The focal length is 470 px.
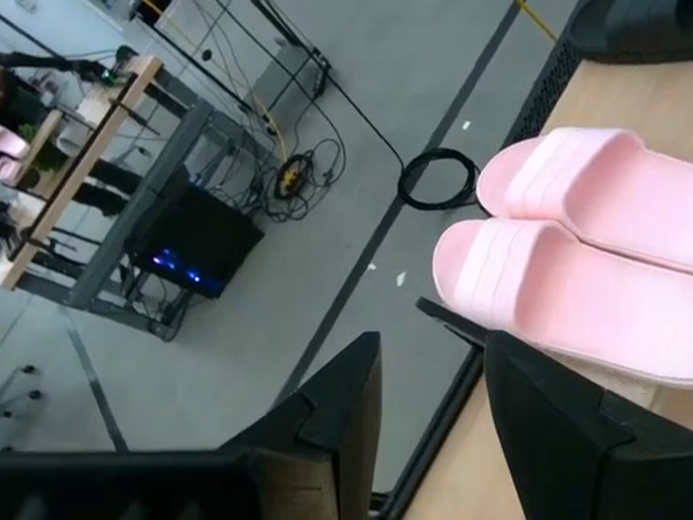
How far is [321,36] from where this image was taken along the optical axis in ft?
10.272

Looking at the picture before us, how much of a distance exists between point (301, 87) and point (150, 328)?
1672 millimetres

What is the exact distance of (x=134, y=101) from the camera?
7.368 feet

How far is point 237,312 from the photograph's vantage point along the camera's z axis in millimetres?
2449

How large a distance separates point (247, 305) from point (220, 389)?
424 mm

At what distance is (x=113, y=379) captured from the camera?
300.0 cm

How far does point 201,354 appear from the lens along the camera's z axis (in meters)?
2.504

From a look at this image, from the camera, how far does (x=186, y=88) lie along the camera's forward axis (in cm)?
248.3

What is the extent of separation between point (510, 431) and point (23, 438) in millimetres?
4233

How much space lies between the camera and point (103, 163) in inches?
94.29

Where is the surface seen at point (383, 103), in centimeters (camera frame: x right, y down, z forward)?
(19.2, -80.4, 239.6)

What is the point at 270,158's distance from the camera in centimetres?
281.6

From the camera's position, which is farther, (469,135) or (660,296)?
(469,135)

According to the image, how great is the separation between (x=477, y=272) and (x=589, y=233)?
92mm

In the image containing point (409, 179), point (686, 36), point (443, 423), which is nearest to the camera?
point (686, 36)

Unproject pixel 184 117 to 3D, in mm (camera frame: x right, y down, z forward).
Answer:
(-837, -737, 2501)
